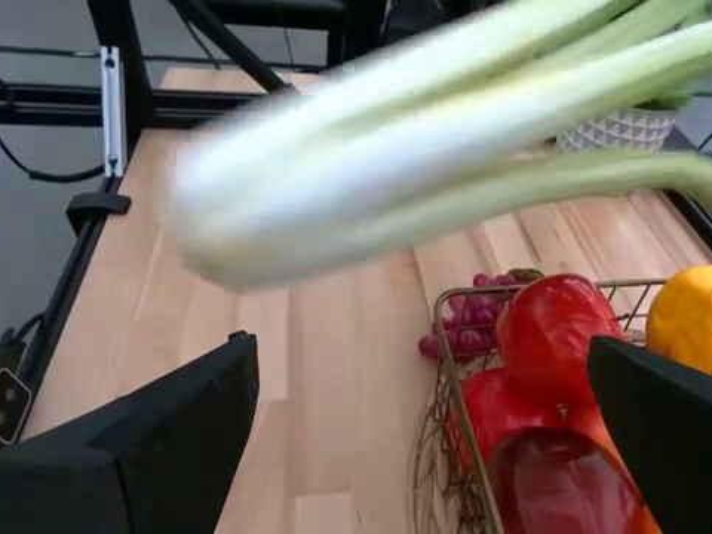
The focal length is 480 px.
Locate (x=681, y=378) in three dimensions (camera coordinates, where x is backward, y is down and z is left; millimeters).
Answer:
(-78, 19, -56)

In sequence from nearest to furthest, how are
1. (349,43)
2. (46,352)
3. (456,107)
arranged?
1. (456,107)
2. (46,352)
3. (349,43)

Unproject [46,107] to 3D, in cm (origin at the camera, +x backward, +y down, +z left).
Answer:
(-64.6, -20.7, 39.9)

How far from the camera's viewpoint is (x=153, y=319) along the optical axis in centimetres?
44.5

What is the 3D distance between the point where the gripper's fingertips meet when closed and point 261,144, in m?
0.08

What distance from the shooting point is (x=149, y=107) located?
64.1 cm

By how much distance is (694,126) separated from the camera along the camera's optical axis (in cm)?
266.4

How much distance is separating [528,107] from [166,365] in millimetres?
372

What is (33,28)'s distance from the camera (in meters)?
2.69

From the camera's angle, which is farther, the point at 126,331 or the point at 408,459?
the point at 126,331

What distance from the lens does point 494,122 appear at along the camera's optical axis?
130 millimetres

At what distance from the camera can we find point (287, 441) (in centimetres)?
37.4

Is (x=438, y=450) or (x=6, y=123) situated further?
(x=6, y=123)

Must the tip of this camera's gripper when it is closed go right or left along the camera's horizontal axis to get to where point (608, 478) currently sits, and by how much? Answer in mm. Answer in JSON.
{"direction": "right", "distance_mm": 109}

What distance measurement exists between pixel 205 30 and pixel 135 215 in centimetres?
23.8

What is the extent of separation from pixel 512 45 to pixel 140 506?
0.14 m

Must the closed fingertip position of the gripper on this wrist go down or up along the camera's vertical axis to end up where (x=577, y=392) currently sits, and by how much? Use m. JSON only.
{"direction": "down", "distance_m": 0.055}

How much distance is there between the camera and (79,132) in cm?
65.3

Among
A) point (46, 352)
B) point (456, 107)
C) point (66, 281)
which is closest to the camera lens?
point (456, 107)

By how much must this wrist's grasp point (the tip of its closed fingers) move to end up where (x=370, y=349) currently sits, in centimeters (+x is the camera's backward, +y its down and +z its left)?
(-32.9, 5.6, 0.4)

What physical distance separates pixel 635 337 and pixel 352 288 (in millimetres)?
291

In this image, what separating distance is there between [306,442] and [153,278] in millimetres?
227

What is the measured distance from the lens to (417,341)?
1.462 ft

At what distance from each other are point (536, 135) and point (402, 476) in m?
0.30

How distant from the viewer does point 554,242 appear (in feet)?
1.83

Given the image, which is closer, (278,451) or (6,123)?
(278,451)

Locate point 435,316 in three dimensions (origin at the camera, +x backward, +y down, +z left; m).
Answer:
(-0.299, 0.031, -0.050)
